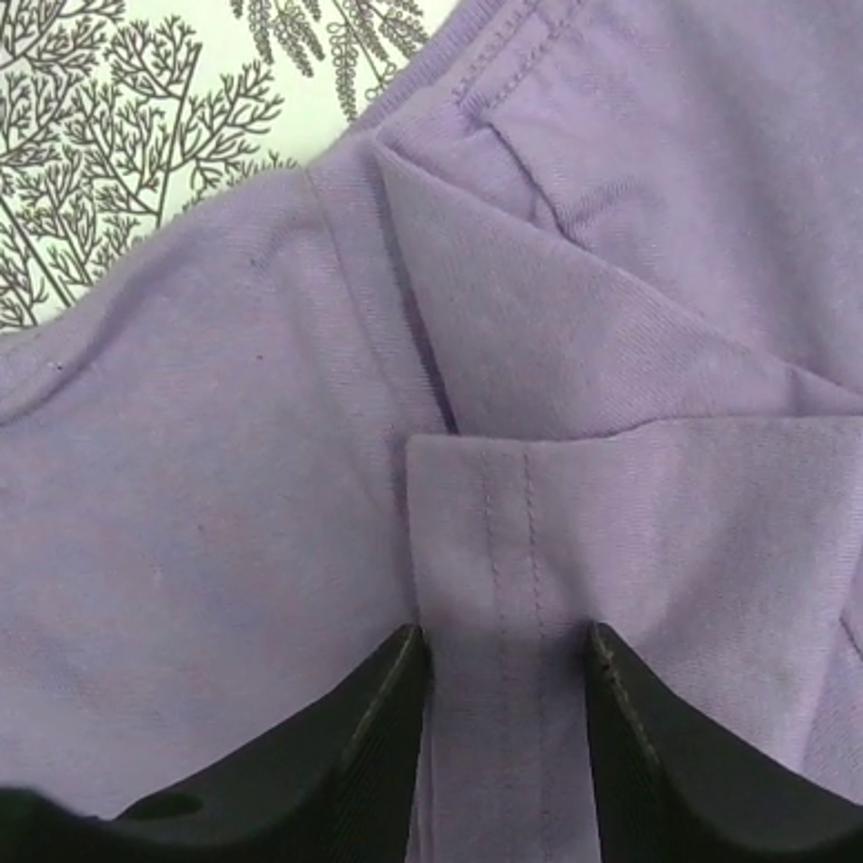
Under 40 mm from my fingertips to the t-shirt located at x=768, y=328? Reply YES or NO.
NO.
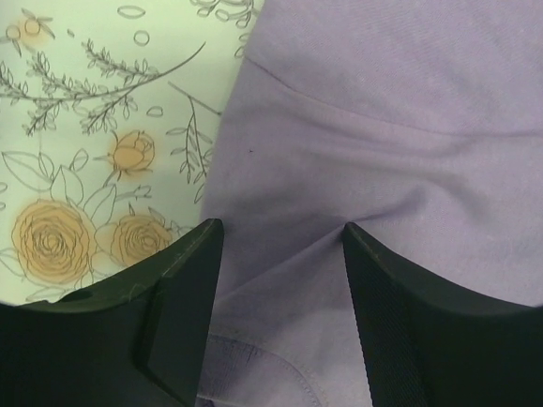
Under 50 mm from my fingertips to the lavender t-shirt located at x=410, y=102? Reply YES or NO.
NO.
